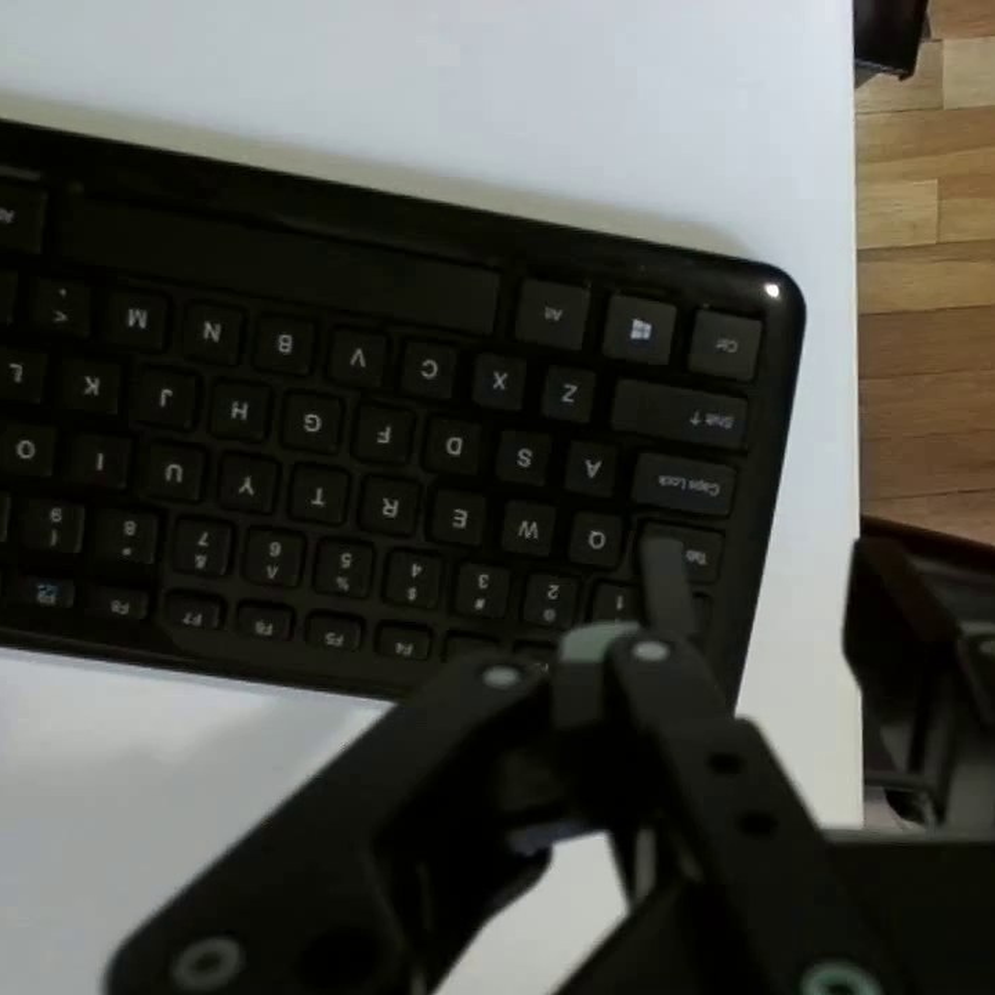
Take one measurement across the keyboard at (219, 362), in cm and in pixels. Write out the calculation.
Actual span ≈ 13.6 cm
Endpoints: (173, 667), (249, 169)
Apparent span = sqrt((249 - 173)^2 + (667 - 169)^2) = 504 px
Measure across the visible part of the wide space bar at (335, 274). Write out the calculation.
Actual span ≈ 11.3 cm
Endpoints: (57, 226), (497, 303)
Apparent span = sqrt((497 - 57)^2 + (303 - 226)^2) = 447 px
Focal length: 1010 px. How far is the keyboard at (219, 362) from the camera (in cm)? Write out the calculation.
Distance from the camera = focal length * actual span / apparent span = 1010 * 13.6 / 504 = 27.3 cm
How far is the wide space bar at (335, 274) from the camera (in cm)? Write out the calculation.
Distance from the camera = focal length * actual span / apparent span = 1010 * 11.3 / 447 = 25.5 cm
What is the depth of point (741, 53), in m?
0.28
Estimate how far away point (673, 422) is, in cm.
27.6
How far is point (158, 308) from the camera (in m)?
0.26
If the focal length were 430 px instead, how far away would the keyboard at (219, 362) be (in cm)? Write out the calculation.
Distance from the camera = focal length * actual span / apparent span = 430 * 13.6 / 504 = 11.6 cm
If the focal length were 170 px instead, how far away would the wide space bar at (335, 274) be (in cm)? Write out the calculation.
Distance from the camera = focal length * actual span / apparent span = 170 * 11.3 / 447 = 4.3 cm
